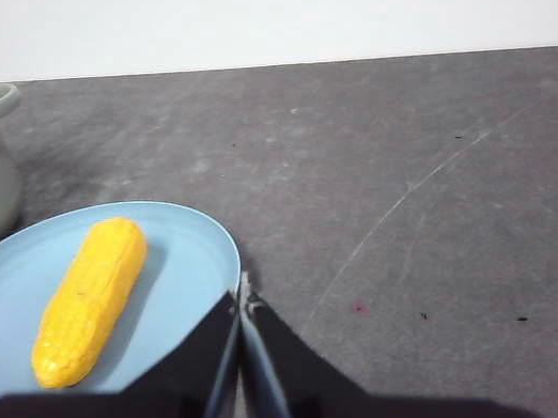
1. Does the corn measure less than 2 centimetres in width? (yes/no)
No.
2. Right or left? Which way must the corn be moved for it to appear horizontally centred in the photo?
Right.
